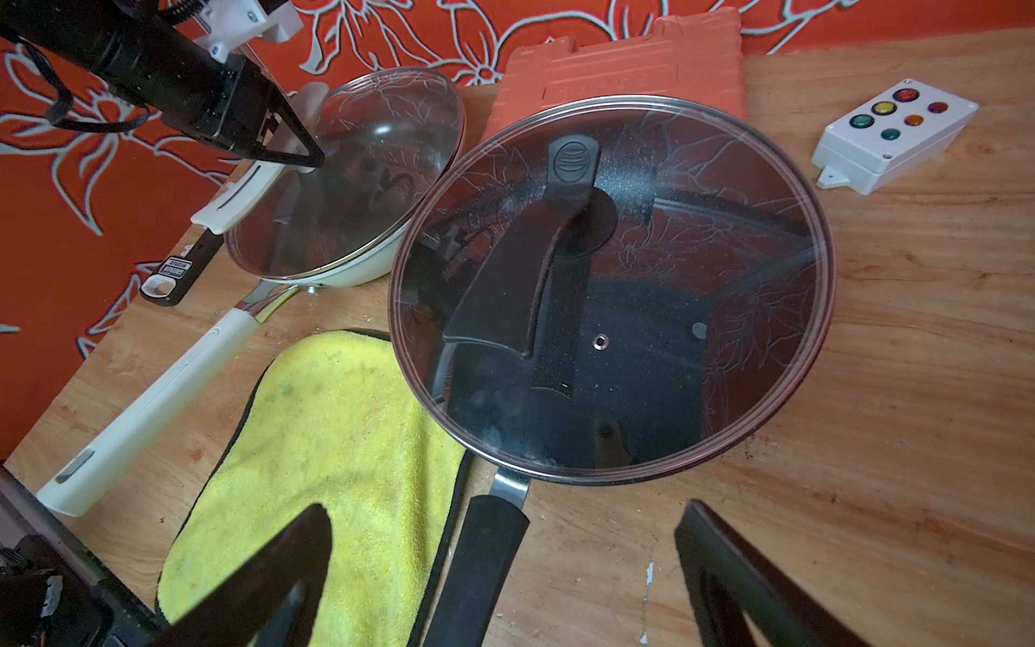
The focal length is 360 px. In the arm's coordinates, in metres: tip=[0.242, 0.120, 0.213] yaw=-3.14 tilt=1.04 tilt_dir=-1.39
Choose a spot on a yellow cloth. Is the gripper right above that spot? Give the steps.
Yellow cloth: at (339, 441)
Going straight down, the gripper lands at: (587, 544)
Gap right in the image: about -0.232 m
Gap up in the image: about 0.080 m
Image right, in the arm's axes = (cos(yaw), sin(yaw)) = (cos(-3.14), sin(-3.14)) = (-1.000, -0.002)
Image up, in the arm's axes = (-sin(yaw), cos(yaw)) = (0.002, -1.000)
Move = gap right * image right + gap up * image up = -0.232 * (-1.000, -0.002) + 0.080 * (0.002, -1.000) = (0.232, -0.080) m
Target = tip + move = (0.242, 0.120) + (0.232, -0.080) = (0.474, 0.040) m
Distance to move = sqrt(0.232^2 + (-0.080)^2) = 0.245 m
Lined up (within 0.02 m)? 0.245 >= 0.02, so no
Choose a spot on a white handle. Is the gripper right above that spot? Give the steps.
White handle: at (81, 483)
Going straight down, the gripper lands at: (587, 544)
Gap right in the image: about -0.330 m
Gap up in the image: about 0.029 m
Image right, in the arm's axes = (cos(yaw), sin(yaw)) = (cos(-3.14), sin(-3.14)) = (-1.000, -0.002)
Image up, in the arm's axes = (-sin(yaw), cos(yaw)) = (0.002, -1.000)
Move = gap right * image right + gap up * image up = -0.330 * (-1.000, -0.002) + 0.029 * (0.002, -1.000) = (0.330, -0.028) m
Target = tip + move = (0.242, 0.120) + (0.330, -0.028) = (0.572, 0.092) m
Distance to move = sqrt(0.330^2 + (-0.028)^2) = 0.331 m
Lined up (within 0.02 m)? 0.331 >= 0.02, so no
